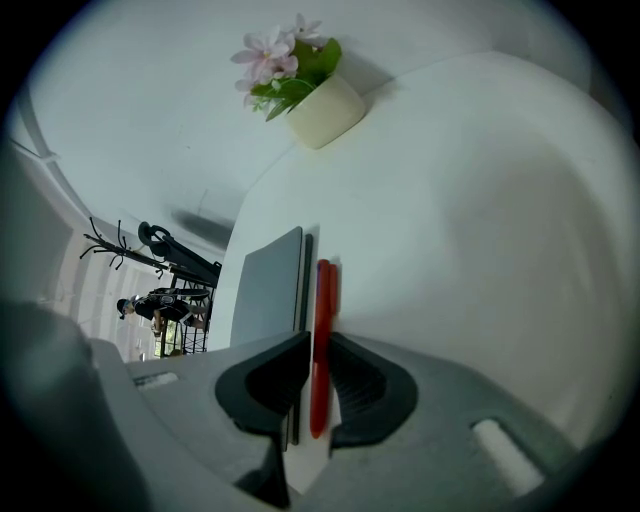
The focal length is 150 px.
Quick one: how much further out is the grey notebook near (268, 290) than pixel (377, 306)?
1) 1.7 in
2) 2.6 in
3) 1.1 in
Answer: 2)
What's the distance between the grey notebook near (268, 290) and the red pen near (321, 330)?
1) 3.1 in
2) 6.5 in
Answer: 1)
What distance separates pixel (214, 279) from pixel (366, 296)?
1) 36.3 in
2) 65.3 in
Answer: 1)
